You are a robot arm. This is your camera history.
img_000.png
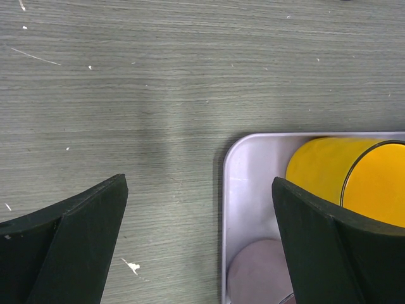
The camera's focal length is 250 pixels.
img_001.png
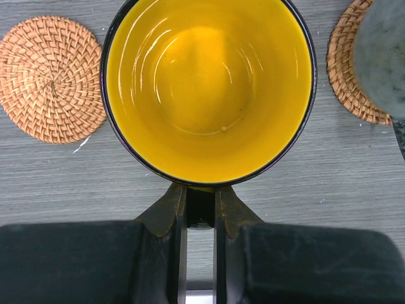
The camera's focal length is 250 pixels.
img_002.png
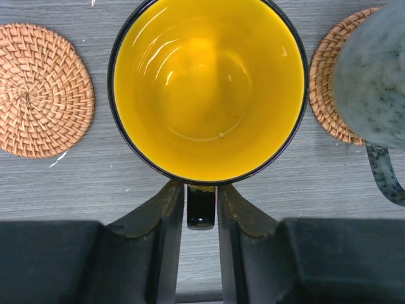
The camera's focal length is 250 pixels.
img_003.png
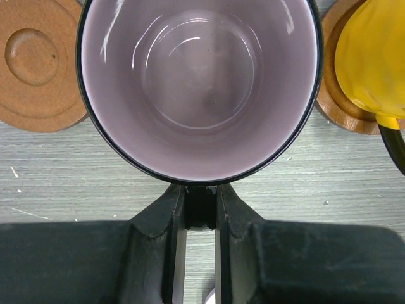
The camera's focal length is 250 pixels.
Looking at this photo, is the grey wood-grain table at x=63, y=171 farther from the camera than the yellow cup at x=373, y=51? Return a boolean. true
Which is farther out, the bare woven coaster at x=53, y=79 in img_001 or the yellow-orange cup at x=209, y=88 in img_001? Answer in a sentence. The more distant is the bare woven coaster.
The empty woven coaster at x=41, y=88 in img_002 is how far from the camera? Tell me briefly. About 7.3in.
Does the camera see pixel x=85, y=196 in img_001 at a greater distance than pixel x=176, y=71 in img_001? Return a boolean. true
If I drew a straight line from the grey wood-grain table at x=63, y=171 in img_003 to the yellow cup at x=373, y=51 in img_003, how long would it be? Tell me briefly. approx 9.3in
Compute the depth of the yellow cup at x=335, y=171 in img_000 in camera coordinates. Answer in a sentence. That's 7.5in.
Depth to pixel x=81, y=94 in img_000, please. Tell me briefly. 8.3in or so.
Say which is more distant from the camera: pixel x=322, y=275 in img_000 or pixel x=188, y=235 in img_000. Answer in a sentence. It would be pixel x=188, y=235 in img_000.
